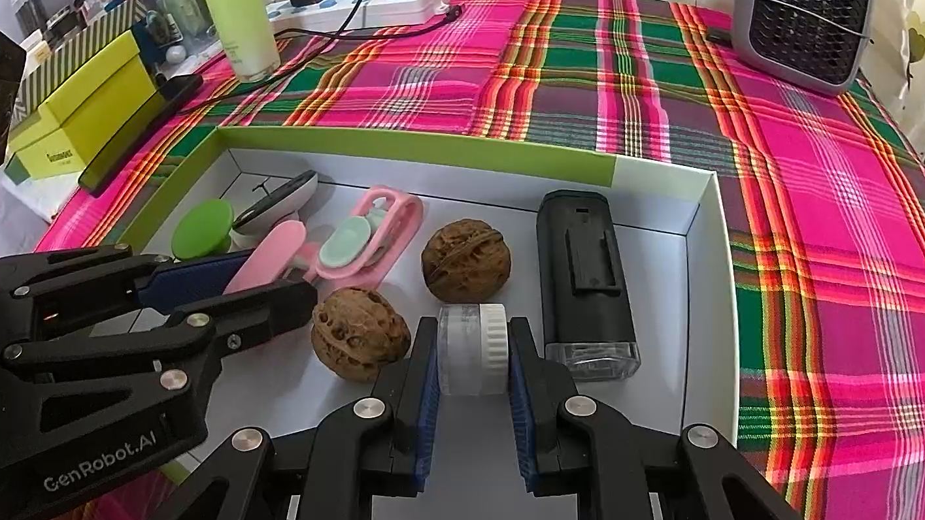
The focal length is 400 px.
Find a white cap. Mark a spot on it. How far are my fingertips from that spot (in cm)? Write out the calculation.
Where the fingertips would meet: pixel (472, 340), depth: about 12.9 cm
White cap: pixel (472, 347), depth: about 10.4 cm
Forward = object depth - fingertip depth = 10.4 - 12.9 = -2.5 cm
Right of the fingertips: about 0.0 cm
Down from the fingertips: about -0.5 cm
Straight-line distance = sqrt(forward^2 + right^2 + down^2) = sqrt((-2.5)^2 + 0.0^2 + (-0.5)^2) = 2.5 cm
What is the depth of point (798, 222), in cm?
14.2
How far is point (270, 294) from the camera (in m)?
0.115
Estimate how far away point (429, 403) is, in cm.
8.8
